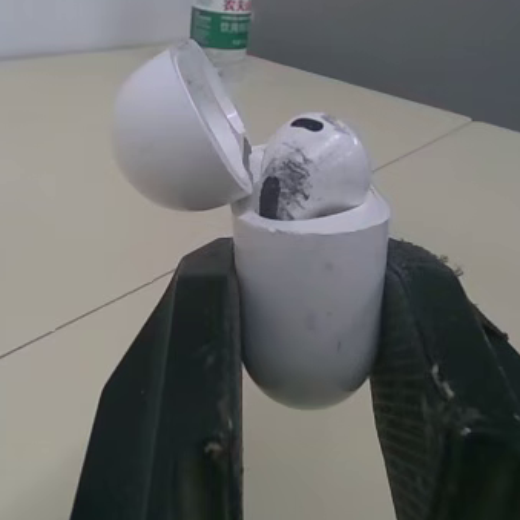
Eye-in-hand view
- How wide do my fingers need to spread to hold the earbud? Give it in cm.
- About 1.3 cm
